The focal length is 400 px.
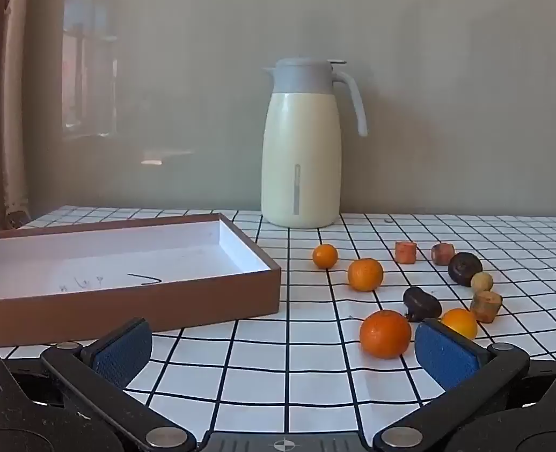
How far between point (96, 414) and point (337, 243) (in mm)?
535

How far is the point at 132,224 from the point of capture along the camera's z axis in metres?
0.52

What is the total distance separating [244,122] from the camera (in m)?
0.75

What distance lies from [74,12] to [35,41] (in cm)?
11.5

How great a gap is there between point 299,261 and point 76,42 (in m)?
0.66

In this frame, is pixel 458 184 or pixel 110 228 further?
pixel 458 184

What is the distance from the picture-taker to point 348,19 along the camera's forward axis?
0.69 m

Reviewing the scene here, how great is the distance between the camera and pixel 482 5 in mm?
659

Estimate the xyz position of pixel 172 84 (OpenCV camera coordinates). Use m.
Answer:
(-0.206, -0.275, 0.730)

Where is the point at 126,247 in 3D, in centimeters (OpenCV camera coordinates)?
(-20.5, 2.9, 51.6)

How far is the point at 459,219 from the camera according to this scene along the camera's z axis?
729 millimetres

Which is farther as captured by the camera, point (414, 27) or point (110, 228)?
point (414, 27)

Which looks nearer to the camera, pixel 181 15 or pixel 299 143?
pixel 299 143

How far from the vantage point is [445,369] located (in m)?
0.11

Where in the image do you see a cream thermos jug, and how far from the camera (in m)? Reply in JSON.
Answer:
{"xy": [301, 147], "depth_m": 0.618}

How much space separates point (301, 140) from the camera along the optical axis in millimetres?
615

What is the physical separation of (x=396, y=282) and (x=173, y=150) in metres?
0.51

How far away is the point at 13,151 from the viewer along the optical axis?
0.69 metres
